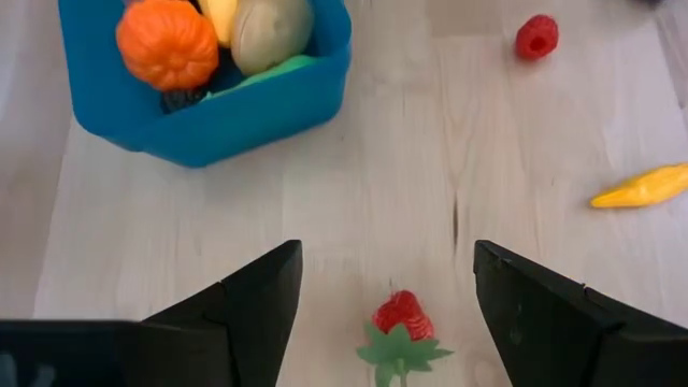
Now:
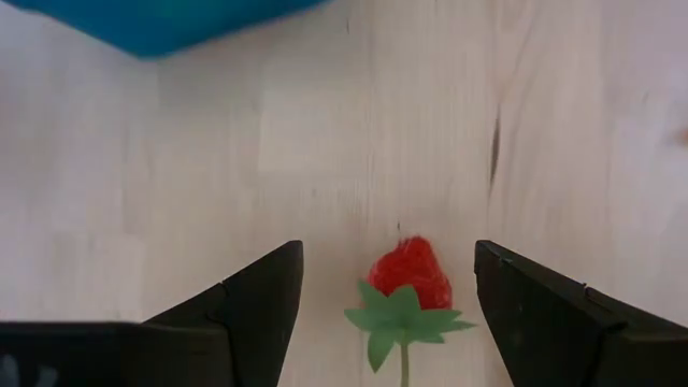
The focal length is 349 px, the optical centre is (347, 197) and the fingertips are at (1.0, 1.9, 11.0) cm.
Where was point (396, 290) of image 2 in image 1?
[392, 328]
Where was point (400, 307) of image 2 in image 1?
[396, 341]
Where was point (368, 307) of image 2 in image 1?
[372, 344]
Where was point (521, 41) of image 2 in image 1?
[466, 143]
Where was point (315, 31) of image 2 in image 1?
[319, 143]
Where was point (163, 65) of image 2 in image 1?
[208, 174]
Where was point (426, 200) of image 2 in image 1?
[408, 262]
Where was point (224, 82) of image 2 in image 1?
[253, 183]
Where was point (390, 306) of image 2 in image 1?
[389, 341]
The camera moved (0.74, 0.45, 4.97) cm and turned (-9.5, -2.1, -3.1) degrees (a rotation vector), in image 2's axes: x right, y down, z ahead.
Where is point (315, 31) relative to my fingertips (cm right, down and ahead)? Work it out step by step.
Match in image 1: (319, 143)
Lens distortion: small
With the camera's turn undone = (319, 143) rotated by (9.5, 2.1, 3.1) degrees = (336, 81)
Parallax in y = 81 - 31 = 50 px
Pixels from centre = 81 - 197 = -116 px
Depth = (focal length * move down - pixels from centre * move ahead) / parallax = (349 * 0.45 - (-116) * 4.97) / 50 = (157.05 - (-576.52)) / 50 = 733.57 / 50 = 14.7 cm
Right of the camera = (x - centre x) * depth / focal length = (315 - 347) * 14.7 / 349 = -1.3 cm
Down from the camera = (y - centre y) * depth / focal length = (31 - 197) * 14.7 / 349 = -7.0 cm
Offset = (right, down, depth) - fingertips = (-1.3, -7.0, 14.7) - (1.0, 1.9, 11.0) = (-2.3, -8.9, 3.7) cm
Would the fingertips close on that exact spot? no
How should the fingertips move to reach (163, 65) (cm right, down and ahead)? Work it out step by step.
Match in image 1: (208, 174)
Lens distortion: small
With the camera's turn undone = (208, 174) rotated by (9.5, 2.1, 3.1) degrees = (222, 108)
Parallax in x = 222 - 163 = 59 px
Pixels from centre = 222 - 347 = -125 px
Depth = (focal length * move right - pixels from centre * move ahead) / parallax = (349 * 0.74 - (-125) * 4.97) / 59 = (258.26 - (-621.25)) / 59 = 879.51 / 59 = 14.9 cm
Right of the camera = (x - centre x) * depth / focal length = (163 - 347) * 14.9 / 349 = -7.9 cm
Down from the camera = (y - centre y) * depth / focal length = (65 - 197) * 14.9 / 349 = -5.6 cm
Offset = (right, down, depth) - fingertips = (-7.9, -5.6, 14.9) - (1.0, 1.9, 11.0) = (-8.9, -7.5, 3.9) cm
Would the fingertips close on that exact spot? no
